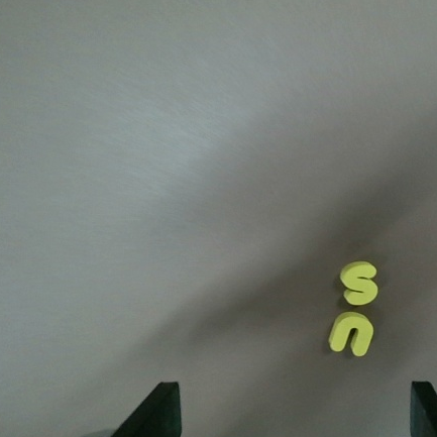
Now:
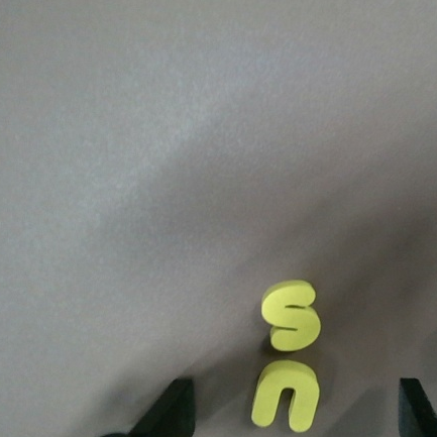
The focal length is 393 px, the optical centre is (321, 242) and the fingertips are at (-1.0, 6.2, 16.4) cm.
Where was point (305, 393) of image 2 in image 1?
[364, 332]
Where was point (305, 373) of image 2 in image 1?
[365, 320]
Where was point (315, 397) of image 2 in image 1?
[370, 334]
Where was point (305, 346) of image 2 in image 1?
[367, 302]
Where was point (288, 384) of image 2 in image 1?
[354, 325]
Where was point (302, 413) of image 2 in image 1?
[361, 344]
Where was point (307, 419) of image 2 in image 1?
[364, 348]
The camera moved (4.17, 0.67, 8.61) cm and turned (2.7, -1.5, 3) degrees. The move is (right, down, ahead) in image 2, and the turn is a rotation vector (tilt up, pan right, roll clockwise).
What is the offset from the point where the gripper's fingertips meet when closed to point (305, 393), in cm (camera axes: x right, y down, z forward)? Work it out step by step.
Same point in image 1: (364, 332)
Lens distortion: small
Without the rotation = (364, 332) rotated by (-2.7, 1.5, -3) degrees = (380, 349)
Disparity in x = 380 - 305 = 75 px
Pixels from centre = 380 - 321 = 59 px
Depth = (focal length × move right - pixels from centre × move ahead) / disparity = (393 × 4.17 - 59 × 8.61) / 75 = (1638.81 - 507.99) / 75 = 1130.82 / 75 = 15.1 cm
Right of the camera = (x - centre x) × depth / focal length = (305 - 321) × 15.1 / 393 = -0.6 cm
Down from the camera = (y - centre y) × depth / focal length = (393 - 242) × 15.1 / 393 = 5.8 cm
Offset = (right, down, depth) - fingertips = (-0.6, 5.8, 15.1) - (-1.0, 6.2, 16.4) = (0.4, -0.4, -1.3) cm
If I closed now, would that point be between the fingertips? yes
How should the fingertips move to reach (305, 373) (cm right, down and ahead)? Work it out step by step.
Same point in image 1: (365, 320)
Lens distortion: small
Without the rotation = (365, 320) rotated by (-2.7, 1.5, -3) degrees = (381, 337)
Disparity in x = 381 - 305 = 76 px
Pixels from centre = 381 - 321 = 60 px
Depth = (focal length × move right - pixels from centre × move ahead) / disparity = (393 × 4.17 - 60 × 8.61) / 76 = (1638.81 - 516.6) / 76 = 1122.21 / 76 = 14.8 cm
Right of the camera = (x - centre x) × depth / focal length = (305 - 321) × 14.8 / 393 = -0.6 cm
Down from the camera = (y - centre y) × depth / focal length = (373 - 242) × 14.8 / 393 = 4.9 cm
Offset = (right, down, depth) - fingertips = (-0.6, 4.9, 14.8) - (-1.0, 6.2, 16.4) = (0.4, -1.3, -1.6) cm
If I closed now, would that point be between the fingertips? maybe
